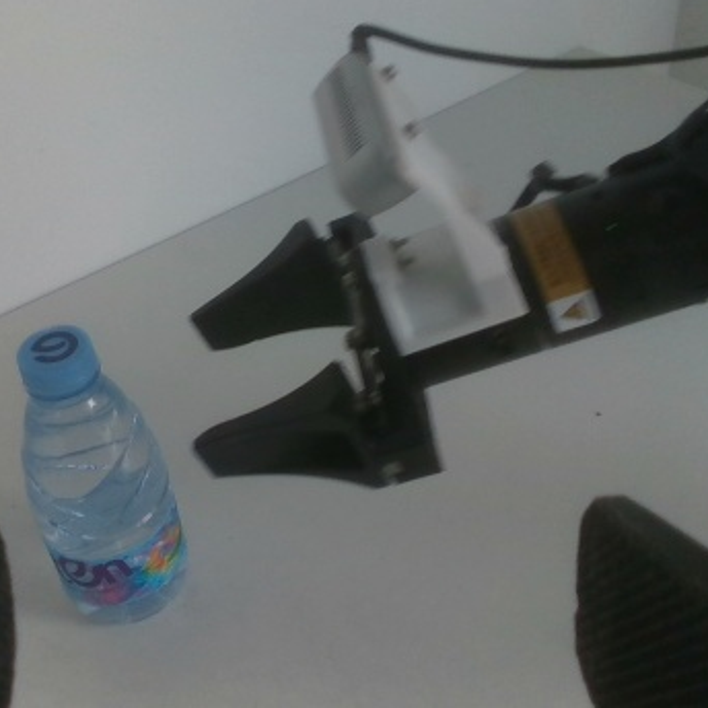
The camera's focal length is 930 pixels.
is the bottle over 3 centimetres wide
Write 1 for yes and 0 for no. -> 1
